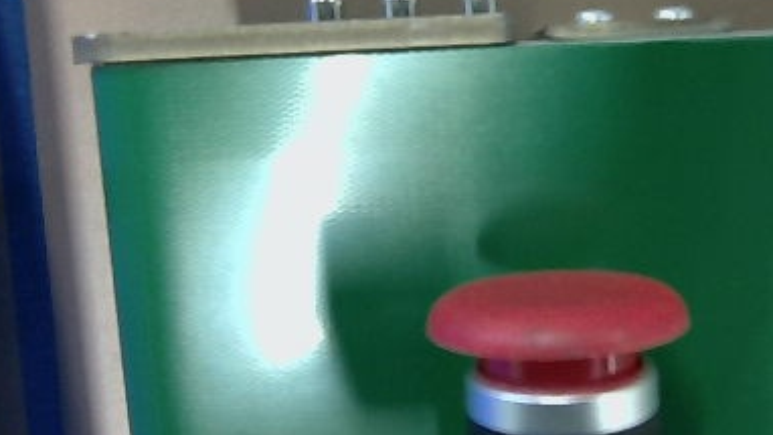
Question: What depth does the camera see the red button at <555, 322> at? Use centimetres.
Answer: Approximately 14 centimetres.

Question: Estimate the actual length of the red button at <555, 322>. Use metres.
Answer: Approximately 0.04 metres.

